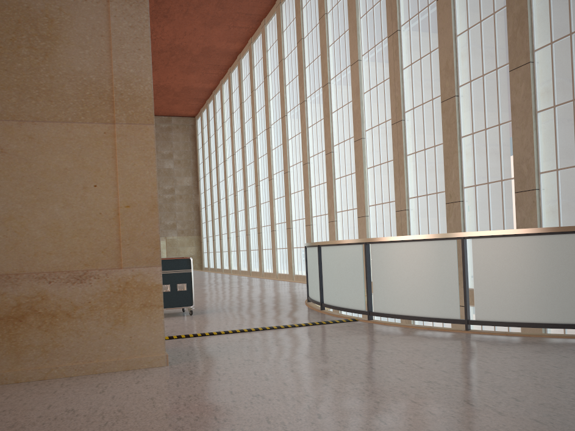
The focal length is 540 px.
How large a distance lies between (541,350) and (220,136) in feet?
152

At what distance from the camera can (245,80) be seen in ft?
141

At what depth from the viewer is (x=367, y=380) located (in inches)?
250

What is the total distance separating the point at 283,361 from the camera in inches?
302

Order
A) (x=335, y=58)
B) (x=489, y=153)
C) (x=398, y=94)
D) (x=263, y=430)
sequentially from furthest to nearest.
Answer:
(x=335, y=58) > (x=398, y=94) > (x=489, y=153) > (x=263, y=430)

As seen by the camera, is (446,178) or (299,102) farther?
(299,102)

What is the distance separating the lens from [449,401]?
5336 millimetres

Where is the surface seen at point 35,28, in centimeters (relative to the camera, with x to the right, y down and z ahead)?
(-344, -255, 757)

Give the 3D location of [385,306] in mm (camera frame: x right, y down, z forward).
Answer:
(2012, 1875, 10957)

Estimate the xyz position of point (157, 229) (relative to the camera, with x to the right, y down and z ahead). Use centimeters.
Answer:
(-190, 21, 786)

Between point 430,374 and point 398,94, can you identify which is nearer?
point 430,374

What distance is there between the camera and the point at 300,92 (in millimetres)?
31527

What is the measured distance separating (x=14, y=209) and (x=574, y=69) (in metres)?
13.3

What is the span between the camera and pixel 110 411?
552 cm

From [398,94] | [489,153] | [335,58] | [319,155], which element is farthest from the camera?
[319,155]

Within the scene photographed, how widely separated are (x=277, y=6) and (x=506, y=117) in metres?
22.5

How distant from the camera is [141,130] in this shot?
790cm

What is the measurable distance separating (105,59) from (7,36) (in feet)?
4.15

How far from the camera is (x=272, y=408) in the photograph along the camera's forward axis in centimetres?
536

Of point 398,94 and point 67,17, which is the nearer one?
point 67,17

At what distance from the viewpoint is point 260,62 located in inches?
1539

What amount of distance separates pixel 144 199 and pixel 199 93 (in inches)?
1889

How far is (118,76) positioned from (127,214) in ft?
6.49
